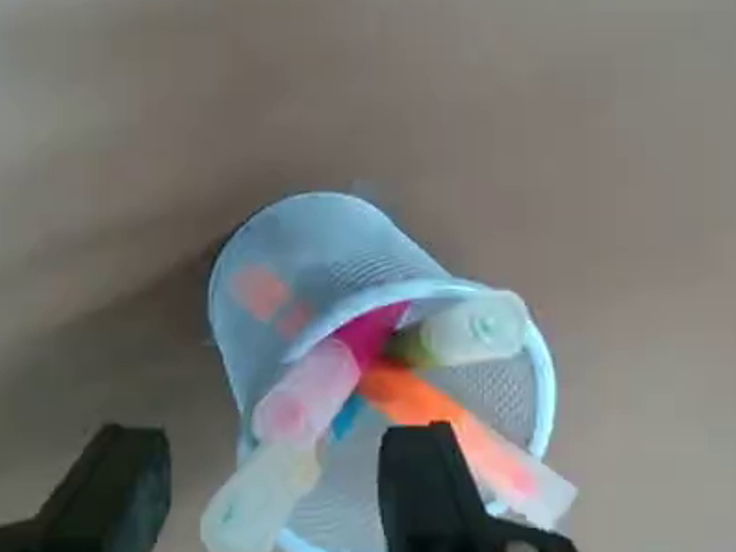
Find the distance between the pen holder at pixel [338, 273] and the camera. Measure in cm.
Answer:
19.7 cm
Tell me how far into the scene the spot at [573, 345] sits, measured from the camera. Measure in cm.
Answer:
33.1 cm
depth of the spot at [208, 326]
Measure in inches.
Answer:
10.6 in
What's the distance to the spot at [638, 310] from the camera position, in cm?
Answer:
33.7 cm
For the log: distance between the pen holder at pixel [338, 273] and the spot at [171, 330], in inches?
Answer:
3.7 in
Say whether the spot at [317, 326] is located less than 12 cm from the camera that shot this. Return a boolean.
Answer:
false
